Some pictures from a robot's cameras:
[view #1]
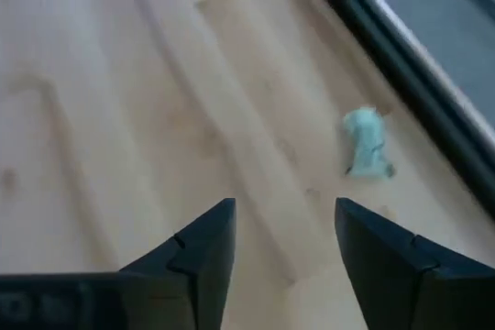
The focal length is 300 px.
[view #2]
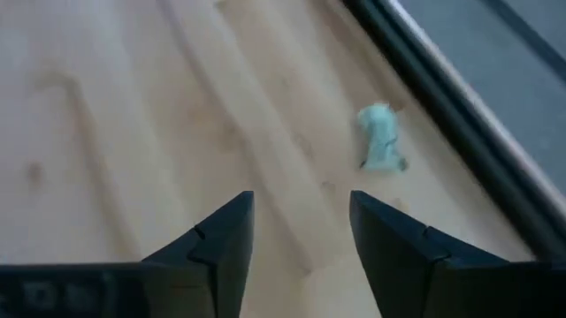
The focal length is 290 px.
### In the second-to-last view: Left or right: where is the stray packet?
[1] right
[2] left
1

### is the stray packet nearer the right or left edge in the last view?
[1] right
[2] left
1

